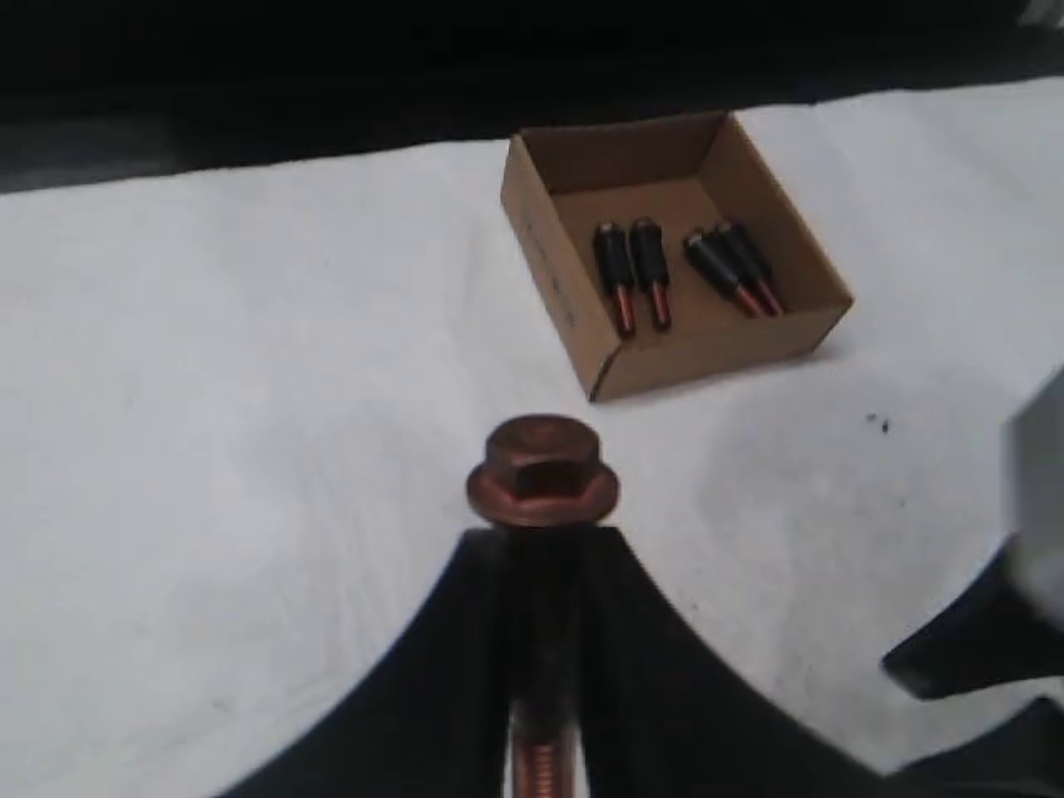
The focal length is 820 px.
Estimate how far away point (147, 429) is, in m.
0.371
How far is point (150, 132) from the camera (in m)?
0.466
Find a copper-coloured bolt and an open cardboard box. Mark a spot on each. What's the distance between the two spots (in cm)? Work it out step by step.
Copper-coloured bolt: at (544, 474), depth ≈ 10.1 cm
Open cardboard box: at (557, 268), depth ≈ 42.6 cm
Gap across the image ≈ 6.4 cm
Depth gap = 42.6 - 10.1 = 32.5 cm
Distance = √(gap across the image² + depth gap²) = √(6.4² + 32.5²) = 33.1 cm
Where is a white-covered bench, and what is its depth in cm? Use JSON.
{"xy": [251, 418], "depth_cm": 38.3}
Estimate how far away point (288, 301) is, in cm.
42.2
